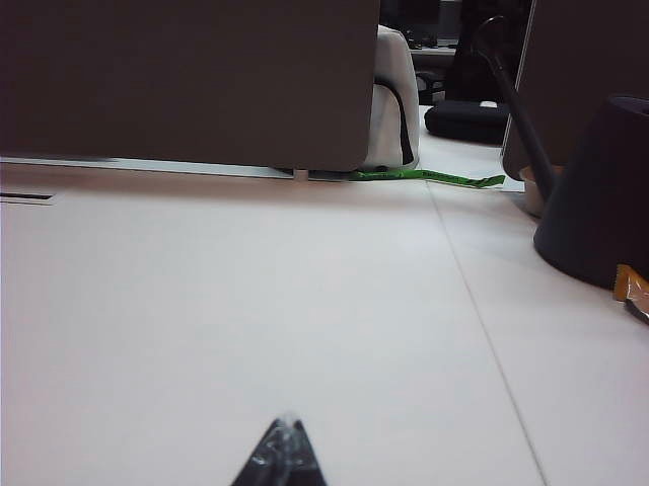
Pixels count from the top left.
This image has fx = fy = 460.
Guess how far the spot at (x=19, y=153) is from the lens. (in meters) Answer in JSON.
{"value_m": 0.75}

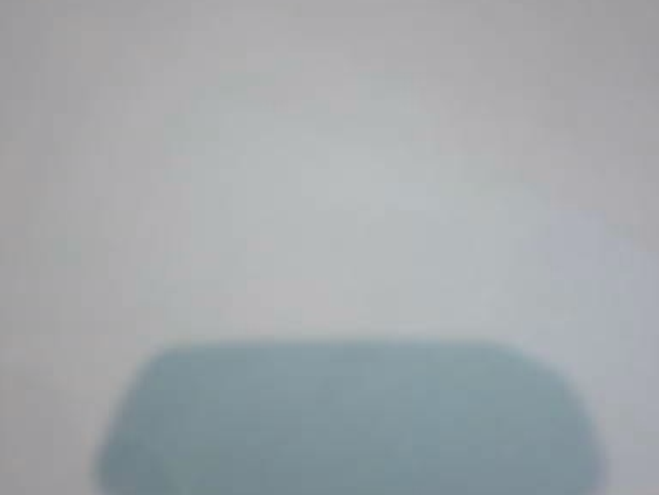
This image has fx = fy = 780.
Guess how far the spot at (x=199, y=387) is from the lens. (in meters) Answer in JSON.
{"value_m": 0.14}

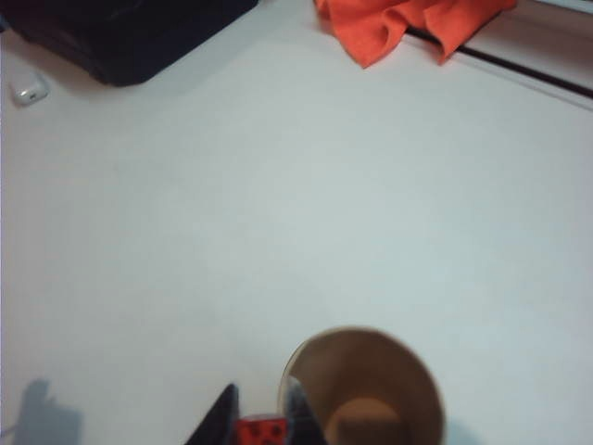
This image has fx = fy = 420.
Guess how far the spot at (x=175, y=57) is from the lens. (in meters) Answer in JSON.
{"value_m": 0.57}

